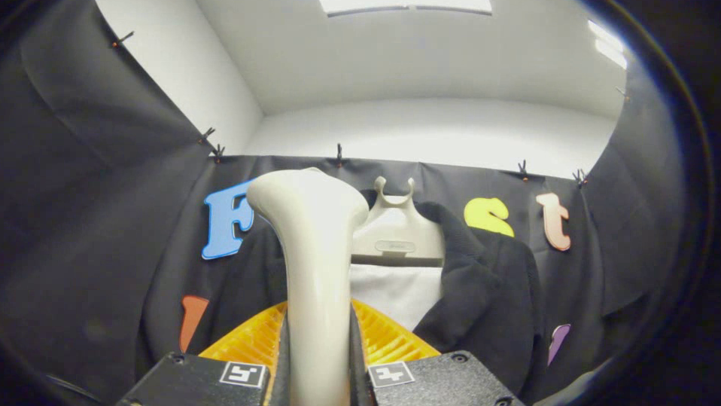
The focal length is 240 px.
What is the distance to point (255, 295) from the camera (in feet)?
0.700

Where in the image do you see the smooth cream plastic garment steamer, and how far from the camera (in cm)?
(317,306), 10.5 cm

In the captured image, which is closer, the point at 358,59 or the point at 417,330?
the point at 417,330

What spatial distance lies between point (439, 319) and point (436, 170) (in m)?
0.826

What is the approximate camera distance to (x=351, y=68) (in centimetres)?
155.8

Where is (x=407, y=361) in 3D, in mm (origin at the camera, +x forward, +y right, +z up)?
(66, 19, -63)

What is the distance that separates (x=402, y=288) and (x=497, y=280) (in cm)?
10.5

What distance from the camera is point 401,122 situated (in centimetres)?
156.0

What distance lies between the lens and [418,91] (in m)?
1.733

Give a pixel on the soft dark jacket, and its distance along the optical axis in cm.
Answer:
(482, 290), 20.4 cm

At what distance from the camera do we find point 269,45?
4.273 ft

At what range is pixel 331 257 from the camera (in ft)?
0.400

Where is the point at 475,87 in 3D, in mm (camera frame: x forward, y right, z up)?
(1610, 991, 1072)

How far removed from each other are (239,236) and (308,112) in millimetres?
1503

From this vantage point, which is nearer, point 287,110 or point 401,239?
point 401,239

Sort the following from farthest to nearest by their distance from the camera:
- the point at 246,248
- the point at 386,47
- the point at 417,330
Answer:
the point at 386,47
the point at 246,248
the point at 417,330

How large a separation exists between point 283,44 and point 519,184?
69.24 inches

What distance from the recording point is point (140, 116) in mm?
499

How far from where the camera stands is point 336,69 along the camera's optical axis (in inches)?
61.81
